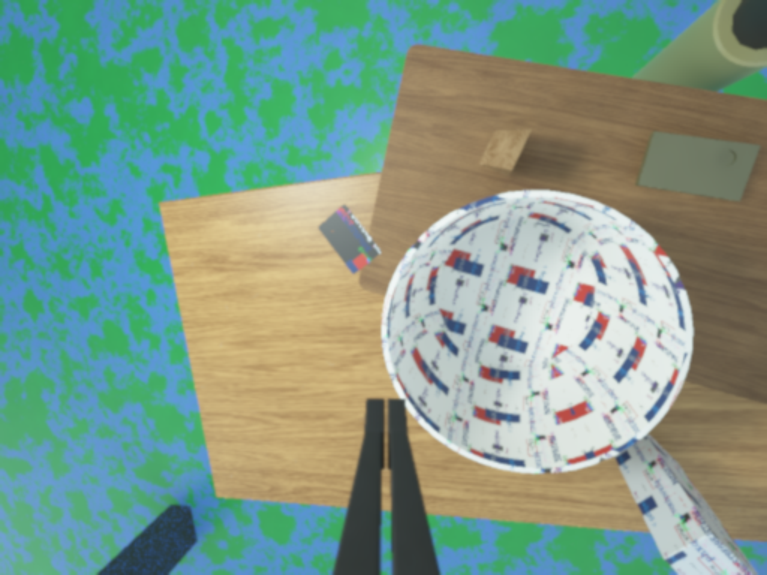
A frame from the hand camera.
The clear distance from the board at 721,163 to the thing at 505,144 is 13.4cm.
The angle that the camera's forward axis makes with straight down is 18 degrees.
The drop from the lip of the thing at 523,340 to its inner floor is 19.0cm.
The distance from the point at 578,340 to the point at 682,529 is 21.6cm.
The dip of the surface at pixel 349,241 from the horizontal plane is 0 degrees.
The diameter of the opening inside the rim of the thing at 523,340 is 24.8cm.
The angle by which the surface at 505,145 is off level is 68 degrees.
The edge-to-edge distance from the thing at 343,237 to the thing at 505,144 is 17.3cm.
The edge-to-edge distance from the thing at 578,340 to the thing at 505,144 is 2.8cm.
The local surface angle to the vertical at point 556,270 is 90 degrees.
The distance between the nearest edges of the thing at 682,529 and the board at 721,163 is 29.3cm.
